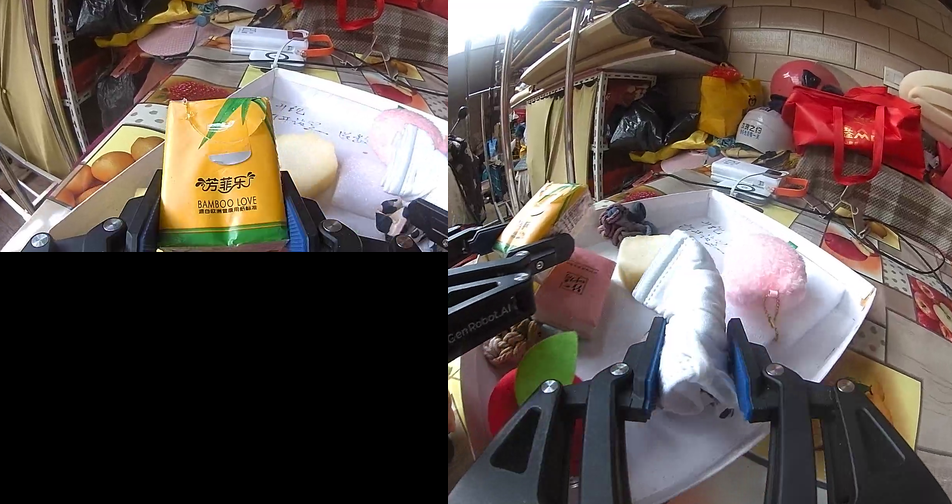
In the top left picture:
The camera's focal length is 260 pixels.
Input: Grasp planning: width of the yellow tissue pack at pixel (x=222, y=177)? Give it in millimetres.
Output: approx. 48 millimeters
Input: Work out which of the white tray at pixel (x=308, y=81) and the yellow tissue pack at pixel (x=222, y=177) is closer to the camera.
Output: the yellow tissue pack
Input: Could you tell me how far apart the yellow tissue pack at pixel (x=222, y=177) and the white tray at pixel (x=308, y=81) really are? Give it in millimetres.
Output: approx. 225 millimeters
